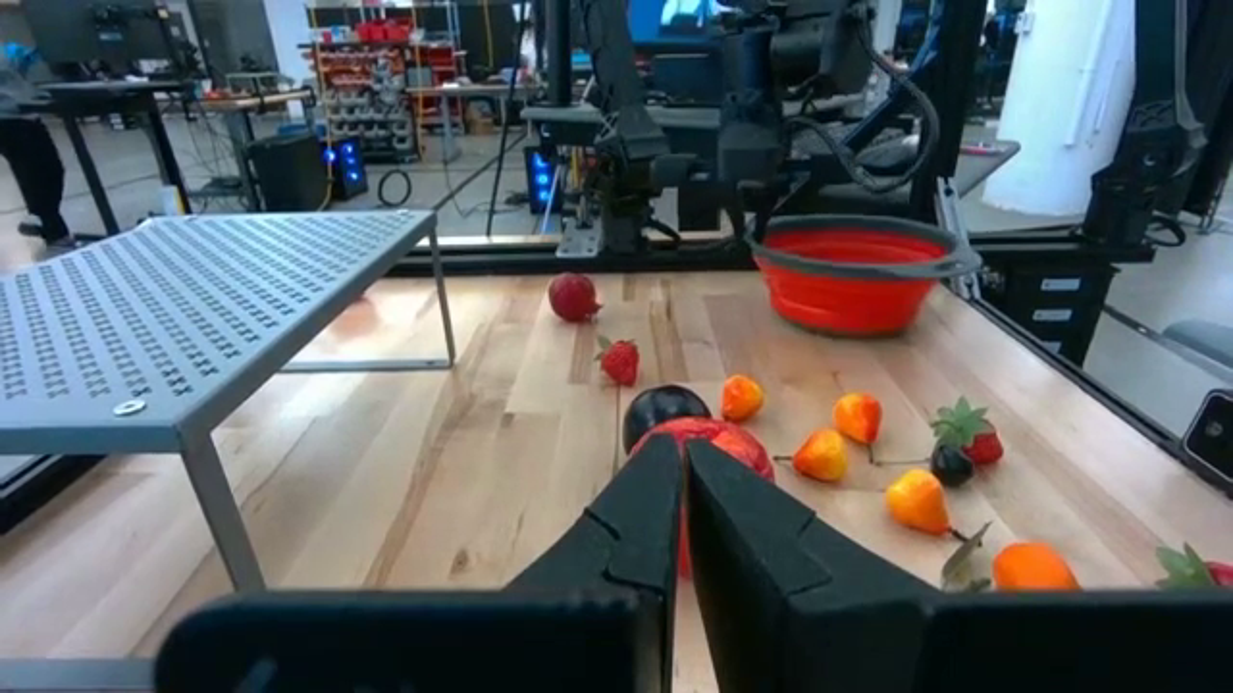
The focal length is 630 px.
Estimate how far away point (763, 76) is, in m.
0.551
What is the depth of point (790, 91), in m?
0.564
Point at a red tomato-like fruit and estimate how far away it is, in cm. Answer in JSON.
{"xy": [571, 289], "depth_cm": 65.2}
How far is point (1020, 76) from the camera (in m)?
2.992
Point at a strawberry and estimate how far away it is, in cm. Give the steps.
Pixel: (966, 432)
Opposite edges: (954, 409), (979, 465)
Size in pixels = sqrt((979 - 954)^2 + (465 - 409)^2) = 61 px
Actual size ≈ 4.3 cm
Distance = focal length * actual size / size in pixels = 630 * 4.3 / 61 = 44.4 cm
